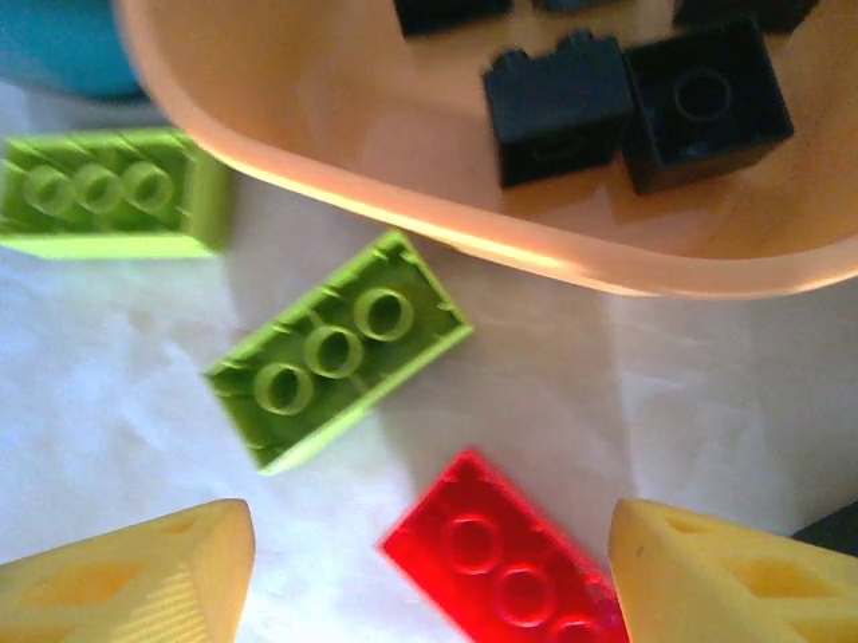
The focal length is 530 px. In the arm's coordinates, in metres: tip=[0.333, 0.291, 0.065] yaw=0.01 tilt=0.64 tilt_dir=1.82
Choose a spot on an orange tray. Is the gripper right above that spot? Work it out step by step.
Orange tray: at (309, 93)
Going straight down, the gripper lands at: (457, 496)
Gap right in the image ≈ -0.044 m
Gap up in the image ≈ 0.115 m
Image right, in the arm's axes = (cos(yaw), sin(yaw)) = (cos(0.01), sin(0.01)) = (1.000, 0.010)
Image up, in the arm's axes = (-sin(yaw), cos(yaw)) = (-0.010, 1.000)
Move = gap right · image right + gap up · image up = -0.044 · (1.000, 0.010) + 0.115 · (-0.010, 1.000) = (-0.045, 0.115) m
Target = tip + move = (0.333, 0.291) + (-0.045, 0.115) = (0.288, 0.406) m
Length of the move = √((-0.045)² + 0.115²) = 0.123 m
Lined up (within 0.02 m)? 0.123 ≥ 0.02, so no
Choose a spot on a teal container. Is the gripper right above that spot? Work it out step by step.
Teal container: at (60, 46)
Going straight down, the gripper lands at: (457, 496)
Gap right in the image ≈ -0.095 m
Gap up in the image ≈ 0.112 m
Image right, in the arm's axes = (cos(yaw), sin(yaw)) = (cos(0.01), sin(0.01)) = (1.000, 0.010)
Image up, in the arm's axes = (-sin(yaw), cos(yaw)) = (-0.010, 1.000)
Move = gap right · image right + gap up · image up = -0.095 · (1.000, 0.010) + 0.112 · (-0.010, 1.000) = (-0.096, 0.111) m
Target = tip + move = (0.333, 0.291) + (-0.096, 0.111) = (0.237, 0.402) m
Length of the move = √((-0.096)² + 0.111²) = 0.147 m
Lined up (within 0.02 m)? 0.147 ≥ 0.02, so no
